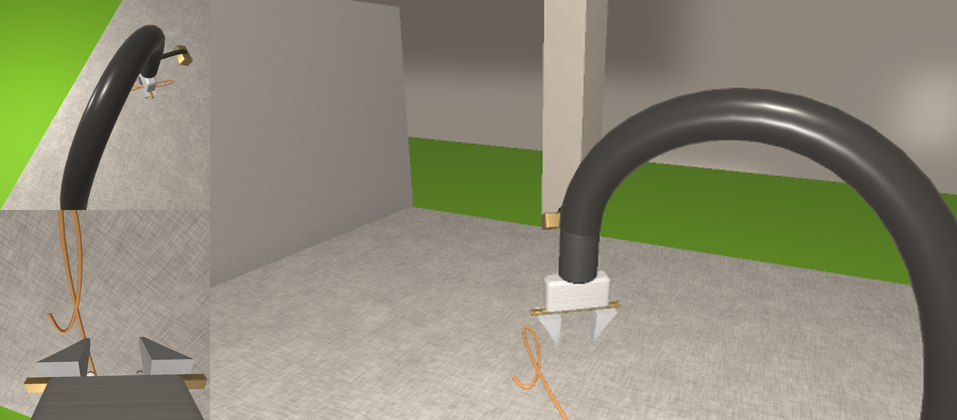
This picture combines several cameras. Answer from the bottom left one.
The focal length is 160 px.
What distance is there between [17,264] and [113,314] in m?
0.131

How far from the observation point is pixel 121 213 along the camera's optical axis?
0.165 m

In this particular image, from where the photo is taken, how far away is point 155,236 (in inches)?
6.75

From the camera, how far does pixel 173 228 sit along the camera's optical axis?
0.167 m

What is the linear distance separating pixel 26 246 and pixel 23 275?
3.3cm

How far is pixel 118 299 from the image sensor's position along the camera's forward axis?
20.4cm

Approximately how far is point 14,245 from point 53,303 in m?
0.078

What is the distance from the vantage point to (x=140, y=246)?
0.579ft

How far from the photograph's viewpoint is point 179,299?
0.199 m

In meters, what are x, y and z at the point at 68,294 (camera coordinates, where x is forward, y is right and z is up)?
(0.204, -0.047, 0.027)

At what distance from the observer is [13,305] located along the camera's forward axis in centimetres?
21.5

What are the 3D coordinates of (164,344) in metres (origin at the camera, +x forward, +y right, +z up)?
(0.228, 0.089, -0.044)

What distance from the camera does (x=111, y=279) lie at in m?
0.193

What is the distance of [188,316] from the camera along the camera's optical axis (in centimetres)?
20.7

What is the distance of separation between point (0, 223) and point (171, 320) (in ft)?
0.769

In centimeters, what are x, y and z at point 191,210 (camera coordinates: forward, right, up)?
(15.9, 9.2, 11.0)

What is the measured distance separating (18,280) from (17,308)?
0.038 meters
